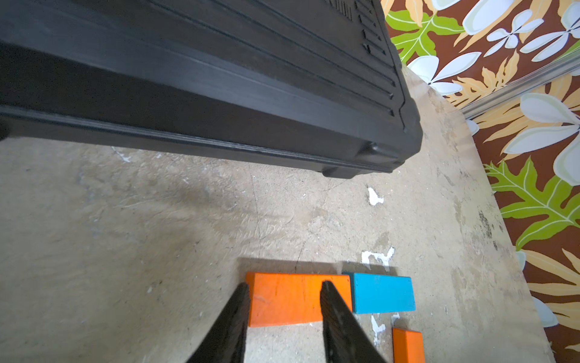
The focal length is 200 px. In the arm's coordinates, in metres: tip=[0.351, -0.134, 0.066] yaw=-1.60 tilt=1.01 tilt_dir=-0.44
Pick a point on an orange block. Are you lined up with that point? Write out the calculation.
Orange block: at (285, 295)
Spot straight below the gripper: (252, 289)
Error right in the picture ≈ 0.024 m
Error up in the picture ≈ -0.004 m
Picture right, in the arm's axes = (cos(yaw), sin(yaw)) = (cos(-1.60), sin(-1.60)) = (-0.029, -1.000)
Picture up, in the arm's axes = (-sin(yaw), cos(yaw)) = (1.000, -0.029)
Move = error right × picture right + error up × picture up = 0.024 × (-0.029, -1.000) + (-0.004) × (1.000, -0.029) = (-0.005, -0.024) m
Goal = tip + move = (0.351, -0.134) + (-0.005, -0.024) = (0.346, -0.158) m
Distance to move = √((-0.005)² + (-0.024)²) = 0.025 m
Lined up (within 0.02 m)? 0.025 ≥ 0.02, so no
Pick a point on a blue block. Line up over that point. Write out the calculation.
Blue block: at (381, 294)
Spot straight below the gripper: (252, 289)
Error right in the picture ≈ 0.128 m
Error up in the picture ≈ -0.007 m
Picture right, in the arm's axes = (cos(yaw), sin(yaw)) = (cos(-1.60), sin(-1.60)) = (-0.029, -1.000)
Picture up, in the arm's axes = (-sin(yaw), cos(yaw)) = (1.000, -0.029)
Move = error right × picture right + error up × picture up = 0.128 × (-0.029, -1.000) + (-0.007) × (1.000, -0.029) = (-0.011, -0.128) m
Goal = tip + move = (0.351, -0.134) + (-0.011, -0.128) = (0.340, -0.262) m
Distance to move = √((-0.011)² + (-0.128)²) = 0.128 m
Lined up already (within 0.02 m)? 0.128 ≥ 0.02, so no
